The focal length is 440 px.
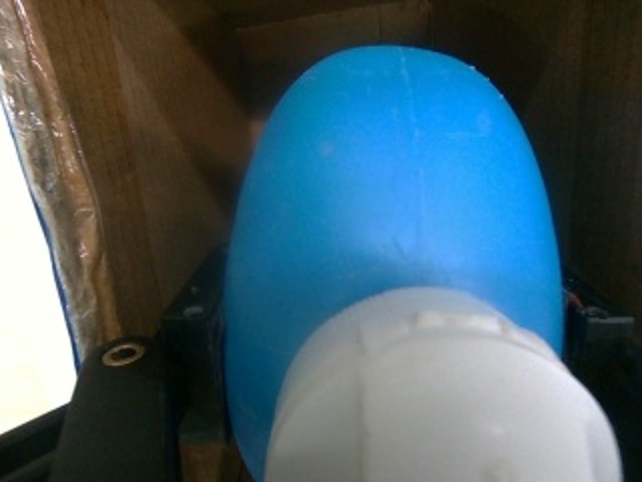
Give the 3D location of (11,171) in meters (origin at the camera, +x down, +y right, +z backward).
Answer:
(-0.038, -0.170, -0.241)

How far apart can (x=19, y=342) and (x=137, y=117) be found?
24.7cm

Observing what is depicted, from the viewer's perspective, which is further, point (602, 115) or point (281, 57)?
point (281, 57)

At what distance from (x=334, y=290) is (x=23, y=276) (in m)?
0.259

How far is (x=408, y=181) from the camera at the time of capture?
0.070m

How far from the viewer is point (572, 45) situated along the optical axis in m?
0.089

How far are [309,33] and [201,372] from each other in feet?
0.605

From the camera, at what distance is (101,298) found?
0.064 meters

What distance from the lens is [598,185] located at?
0.085 metres

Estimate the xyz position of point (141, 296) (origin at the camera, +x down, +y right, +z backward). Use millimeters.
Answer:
(10, -31, -76)

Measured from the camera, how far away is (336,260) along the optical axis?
70 mm

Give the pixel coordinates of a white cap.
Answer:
(438, 392)

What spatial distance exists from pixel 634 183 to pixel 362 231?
0.160 feet

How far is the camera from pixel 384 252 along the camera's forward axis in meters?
0.069

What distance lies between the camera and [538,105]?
0.350 ft

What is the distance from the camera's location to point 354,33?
211mm

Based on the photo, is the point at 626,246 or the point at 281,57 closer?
the point at 626,246

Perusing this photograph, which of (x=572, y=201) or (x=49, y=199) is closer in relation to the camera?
(x=49, y=199)
